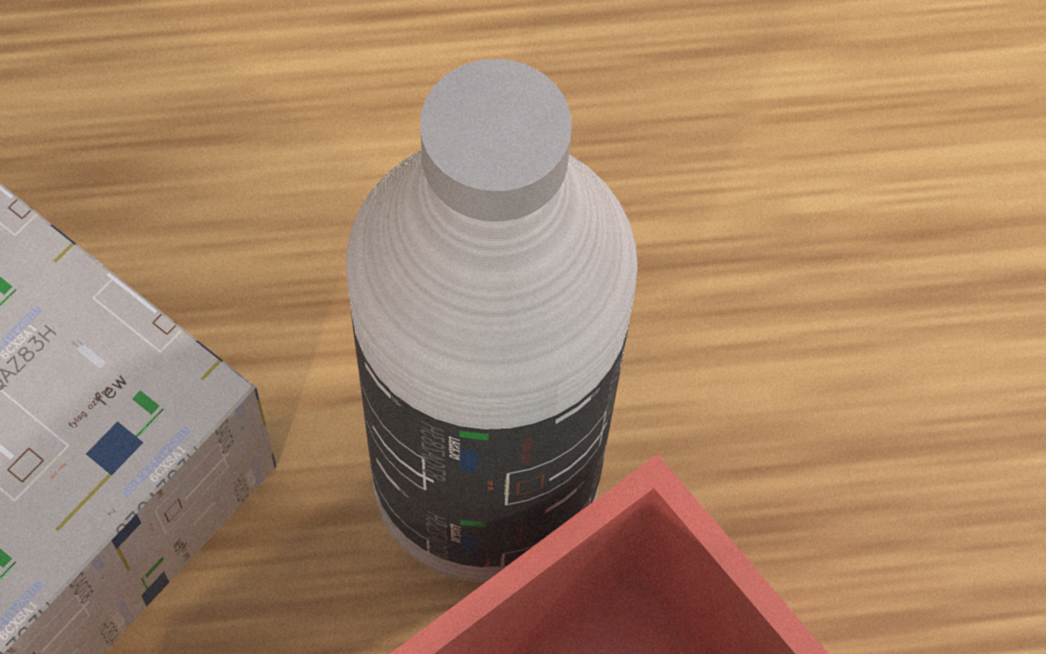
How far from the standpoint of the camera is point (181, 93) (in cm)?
62.4

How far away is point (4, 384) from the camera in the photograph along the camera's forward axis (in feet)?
1.688

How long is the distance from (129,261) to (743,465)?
0.642 feet

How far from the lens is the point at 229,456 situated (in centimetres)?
53.3

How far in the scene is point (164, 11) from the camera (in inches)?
25.05

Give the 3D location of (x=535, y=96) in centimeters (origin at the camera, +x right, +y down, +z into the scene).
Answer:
(0.3, -4.6, 39.2)

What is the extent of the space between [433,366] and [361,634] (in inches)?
5.88

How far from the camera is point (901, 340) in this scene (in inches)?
23.44

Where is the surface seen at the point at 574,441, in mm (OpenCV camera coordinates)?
(12, 28, 478)

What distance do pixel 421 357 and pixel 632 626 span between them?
156mm

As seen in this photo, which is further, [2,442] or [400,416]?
[2,442]

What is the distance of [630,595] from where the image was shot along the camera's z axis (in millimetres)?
558

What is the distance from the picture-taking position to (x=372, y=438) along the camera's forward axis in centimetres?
51.0

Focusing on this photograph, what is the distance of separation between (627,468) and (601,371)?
0.430 feet

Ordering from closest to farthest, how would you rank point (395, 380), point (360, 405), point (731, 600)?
point (395, 380), point (731, 600), point (360, 405)

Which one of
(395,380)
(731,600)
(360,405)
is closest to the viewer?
(395,380)

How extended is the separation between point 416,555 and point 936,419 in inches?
6.29

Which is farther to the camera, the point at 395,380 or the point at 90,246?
the point at 90,246

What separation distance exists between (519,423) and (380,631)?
129 mm

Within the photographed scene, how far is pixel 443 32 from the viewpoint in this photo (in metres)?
0.636

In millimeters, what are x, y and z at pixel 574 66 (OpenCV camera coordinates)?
(16, -84, 632)

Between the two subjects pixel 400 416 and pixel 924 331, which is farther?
pixel 924 331

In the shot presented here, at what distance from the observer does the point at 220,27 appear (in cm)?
63.4
